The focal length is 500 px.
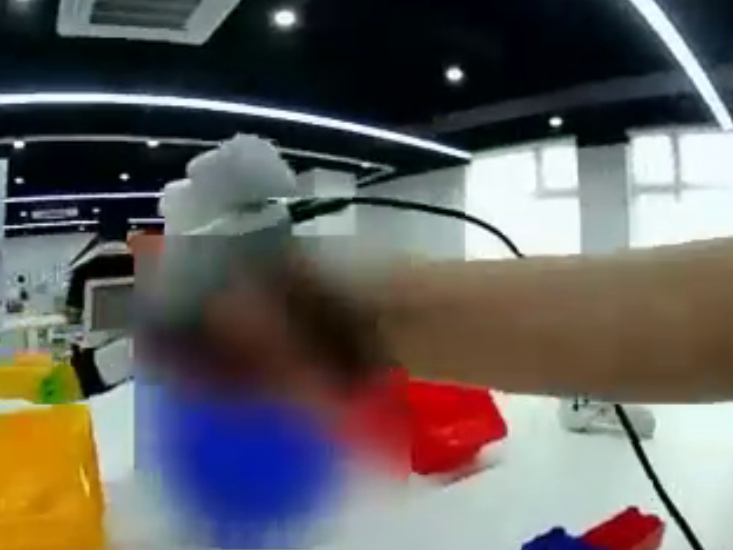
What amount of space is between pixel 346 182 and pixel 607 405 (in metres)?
6.12

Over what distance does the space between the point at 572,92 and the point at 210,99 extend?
3.24 meters

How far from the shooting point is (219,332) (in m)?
0.24

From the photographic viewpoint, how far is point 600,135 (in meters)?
4.91

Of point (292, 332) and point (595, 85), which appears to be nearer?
point (292, 332)

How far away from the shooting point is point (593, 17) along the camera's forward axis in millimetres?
2915

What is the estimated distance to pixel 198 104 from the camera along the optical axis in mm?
3878

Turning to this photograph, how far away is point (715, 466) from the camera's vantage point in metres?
0.41

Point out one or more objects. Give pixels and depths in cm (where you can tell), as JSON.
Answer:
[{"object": "blurred blue bin", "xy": [238, 468], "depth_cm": 31.8}, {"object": "yellow bin", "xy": [17, 492], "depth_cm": 31.2}, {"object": "red bin", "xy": [454, 424]}, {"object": "cable", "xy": [677, 508]}]

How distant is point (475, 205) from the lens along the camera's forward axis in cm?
593.7

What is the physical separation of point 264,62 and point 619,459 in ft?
12.60

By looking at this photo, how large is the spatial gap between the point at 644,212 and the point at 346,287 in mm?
5295

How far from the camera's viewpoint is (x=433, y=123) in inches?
205.02

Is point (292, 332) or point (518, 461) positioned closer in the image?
point (292, 332)

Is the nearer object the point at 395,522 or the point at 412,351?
the point at 412,351

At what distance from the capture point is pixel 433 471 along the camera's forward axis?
434 mm

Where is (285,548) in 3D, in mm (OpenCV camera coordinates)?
(-53, 185, 296)

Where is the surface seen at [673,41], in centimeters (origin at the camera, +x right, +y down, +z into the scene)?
(205.0, -166.1, 258.5)
